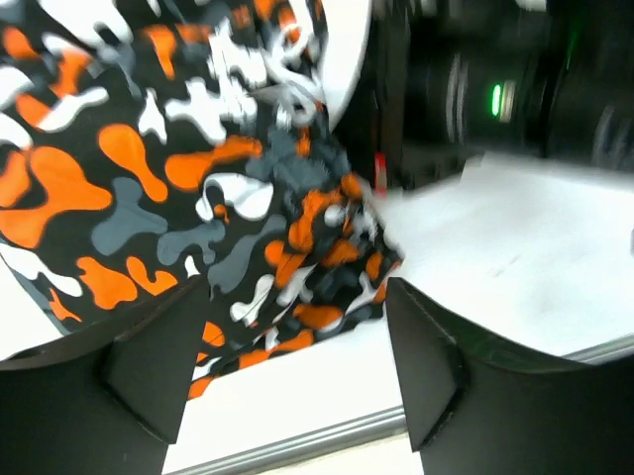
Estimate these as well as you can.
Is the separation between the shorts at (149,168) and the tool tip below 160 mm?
Yes.
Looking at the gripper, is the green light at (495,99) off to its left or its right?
Pretty sure it's right.
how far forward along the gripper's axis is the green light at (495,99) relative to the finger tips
52 mm.
